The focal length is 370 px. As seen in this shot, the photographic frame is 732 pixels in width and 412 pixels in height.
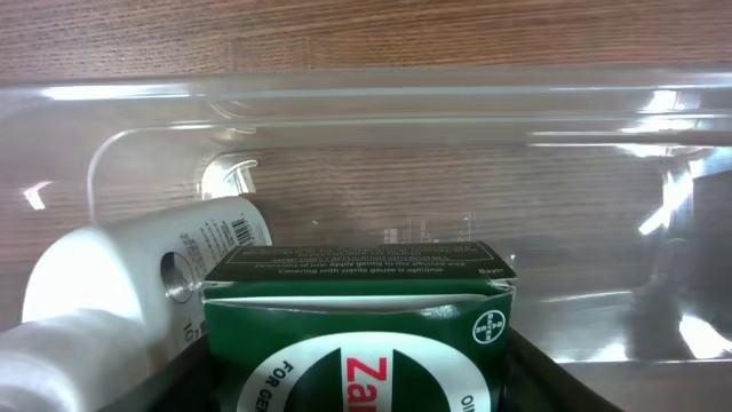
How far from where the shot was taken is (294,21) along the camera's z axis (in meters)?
0.170

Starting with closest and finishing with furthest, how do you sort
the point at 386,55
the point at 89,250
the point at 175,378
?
the point at 175,378 → the point at 89,250 → the point at 386,55

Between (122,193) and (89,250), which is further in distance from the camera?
(122,193)

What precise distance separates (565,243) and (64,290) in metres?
0.193

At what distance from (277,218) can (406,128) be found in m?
0.075

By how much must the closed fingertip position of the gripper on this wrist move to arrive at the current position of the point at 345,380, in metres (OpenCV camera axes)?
(-0.003, 0.000, -0.023)

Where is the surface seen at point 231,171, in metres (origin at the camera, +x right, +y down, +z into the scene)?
(-0.065, -0.017, 0.177)

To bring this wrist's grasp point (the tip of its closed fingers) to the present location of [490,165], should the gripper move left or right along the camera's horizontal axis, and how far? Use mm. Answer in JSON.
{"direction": "right", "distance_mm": 59}

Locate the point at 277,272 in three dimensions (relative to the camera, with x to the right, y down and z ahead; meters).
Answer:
(-0.018, 0.013, 0.075)

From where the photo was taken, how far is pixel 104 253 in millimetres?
85

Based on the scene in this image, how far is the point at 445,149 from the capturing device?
176mm

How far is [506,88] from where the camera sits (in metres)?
0.173

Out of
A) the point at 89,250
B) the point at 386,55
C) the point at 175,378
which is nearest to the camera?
the point at 175,378

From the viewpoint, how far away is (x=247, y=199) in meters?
0.178

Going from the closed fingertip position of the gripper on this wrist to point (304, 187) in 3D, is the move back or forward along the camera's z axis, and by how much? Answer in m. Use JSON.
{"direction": "forward", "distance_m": 0.083}

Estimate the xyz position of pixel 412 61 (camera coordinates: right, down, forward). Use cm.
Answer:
(2.1, -6.7, 17.2)

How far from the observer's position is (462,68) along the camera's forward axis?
17.2 cm

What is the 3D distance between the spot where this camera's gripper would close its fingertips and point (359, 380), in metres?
0.023

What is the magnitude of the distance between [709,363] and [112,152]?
12.42 inches

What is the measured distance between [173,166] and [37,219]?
0.073m

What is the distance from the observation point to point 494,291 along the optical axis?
0.071 meters

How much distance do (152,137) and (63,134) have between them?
43mm

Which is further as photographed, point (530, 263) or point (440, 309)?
point (530, 263)

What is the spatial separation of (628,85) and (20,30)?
0.284m

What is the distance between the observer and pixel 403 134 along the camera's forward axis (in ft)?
0.575

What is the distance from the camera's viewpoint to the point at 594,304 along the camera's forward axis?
185mm
